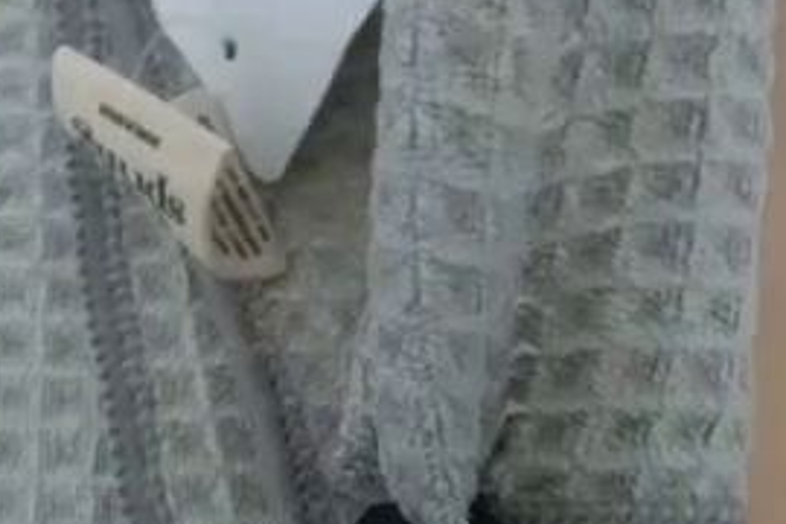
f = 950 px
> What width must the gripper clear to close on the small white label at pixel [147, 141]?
1.2 cm.
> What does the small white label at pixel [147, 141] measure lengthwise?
3.9 cm.
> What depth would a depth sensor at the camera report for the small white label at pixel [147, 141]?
11.7 cm.
